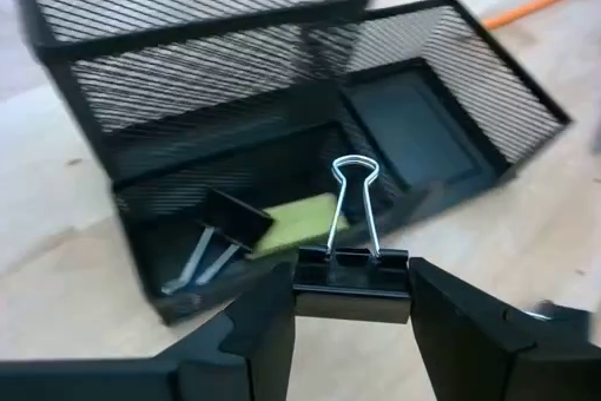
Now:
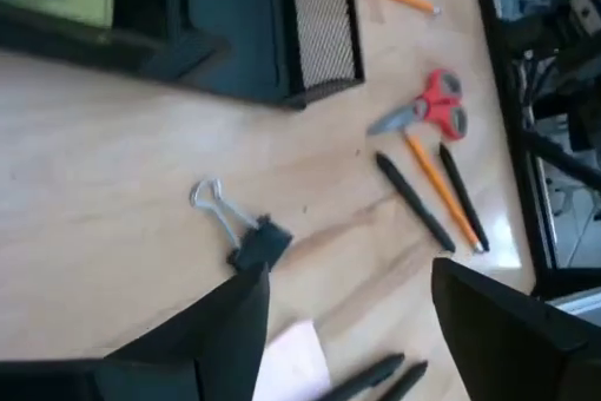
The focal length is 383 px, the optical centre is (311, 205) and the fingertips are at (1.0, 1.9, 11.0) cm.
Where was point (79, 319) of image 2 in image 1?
out of view
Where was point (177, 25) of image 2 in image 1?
[397, 192]
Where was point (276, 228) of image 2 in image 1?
[564, 308]
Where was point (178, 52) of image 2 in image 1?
[402, 206]
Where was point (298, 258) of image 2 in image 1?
out of view
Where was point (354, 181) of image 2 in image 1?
out of view
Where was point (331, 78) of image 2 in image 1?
[536, 142]
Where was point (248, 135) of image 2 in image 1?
[481, 229]
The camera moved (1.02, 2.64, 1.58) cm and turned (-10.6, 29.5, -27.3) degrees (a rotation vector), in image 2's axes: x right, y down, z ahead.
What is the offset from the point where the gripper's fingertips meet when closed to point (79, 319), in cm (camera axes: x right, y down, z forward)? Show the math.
Match in image 1: out of view, so can't triangulate
Depth ≈ 13.9 cm
Right of the camera = (x - centre x) · depth / focal length = (79 - 311) · 13.9 / 383 = -8.4 cm
Down from the camera = (y - centre y) · depth / focal length = (319 - 205) · 13.9 / 383 = 4.1 cm
From the fingertips = (right, down, depth) - fingertips = (-8.4, 4.1, 13.9) - (1.0, 1.9, 11.0) = (-9.4, 2.2, 2.9) cm
Between the fingers? no
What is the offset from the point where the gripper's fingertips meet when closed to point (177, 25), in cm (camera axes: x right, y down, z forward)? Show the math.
Match in image 1: (397, 192)
Lens distortion: small
Without the rotation = (397, 192) rotated by (10.6, -29.5, 27.3) degrees = (216, 115)
Shift in y = 115 - 25 = 90 px
Pixels from centre = 115 - 205 = -90 px
Depth = (focal length · move down - pixels from centre · move ahead) / shift = (383 · 2.64 - (-90) · 1.58) / 90 = (1011.12 - (-142.2)) / 90 = 1153.32 / 90 = 12.8 cm
Right of the camera = (x - centre x) · depth / focal length = (177 - 311) · 12.8 / 383 = -4.5 cm
Down from the camera = (y - centre y) · depth / focal length = (25 - 205) · 12.8 / 383 = -6.0 cm
From the fingertips = (right, down, depth) - fingertips = (-4.5, -6.0, 12.8) - (1.0, 1.9, 11.0) = (-5.5, -7.9, 1.8) cm
Between the fingers? no
